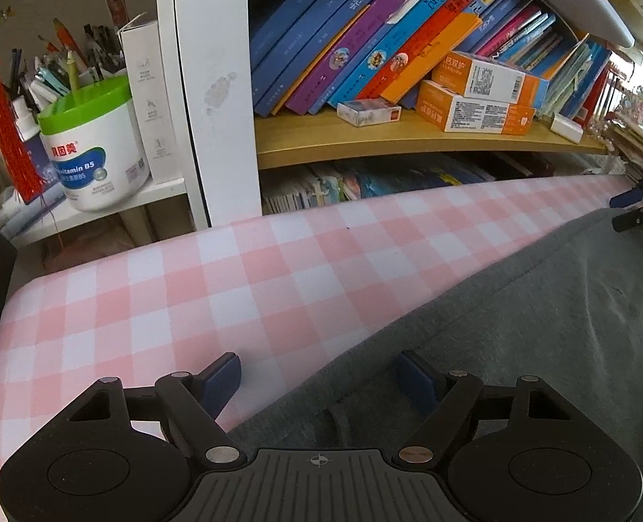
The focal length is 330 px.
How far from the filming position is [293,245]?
220 millimetres

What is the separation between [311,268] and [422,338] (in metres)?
0.082

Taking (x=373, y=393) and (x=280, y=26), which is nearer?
(x=373, y=393)

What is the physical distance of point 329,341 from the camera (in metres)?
0.171

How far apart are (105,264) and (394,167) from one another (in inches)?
12.53

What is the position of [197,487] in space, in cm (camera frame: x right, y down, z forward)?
(-2.3, 4.1, 4.7)

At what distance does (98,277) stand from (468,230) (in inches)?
10.97

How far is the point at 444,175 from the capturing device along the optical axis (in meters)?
0.400

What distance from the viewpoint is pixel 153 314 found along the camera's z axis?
6.88 inches

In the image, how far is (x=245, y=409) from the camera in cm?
14.2

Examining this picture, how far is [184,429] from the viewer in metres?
0.066

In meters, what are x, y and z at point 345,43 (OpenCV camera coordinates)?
(0.021, -0.193, 0.246)

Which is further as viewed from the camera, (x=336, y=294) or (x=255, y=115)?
(x=255, y=115)

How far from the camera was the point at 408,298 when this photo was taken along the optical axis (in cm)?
19.4

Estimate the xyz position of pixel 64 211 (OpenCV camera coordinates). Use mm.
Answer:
(-237, -50, 234)

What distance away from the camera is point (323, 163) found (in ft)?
1.098

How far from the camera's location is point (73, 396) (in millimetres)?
132

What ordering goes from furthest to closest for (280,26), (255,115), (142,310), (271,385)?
(255,115), (280,26), (142,310), (271,385)

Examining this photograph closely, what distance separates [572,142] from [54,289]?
0.619 meters

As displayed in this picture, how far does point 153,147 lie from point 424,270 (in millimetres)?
236

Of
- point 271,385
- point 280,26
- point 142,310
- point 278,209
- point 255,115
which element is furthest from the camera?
point 278,209

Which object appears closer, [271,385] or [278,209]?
[271,385]

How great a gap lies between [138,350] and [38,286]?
0.120 m
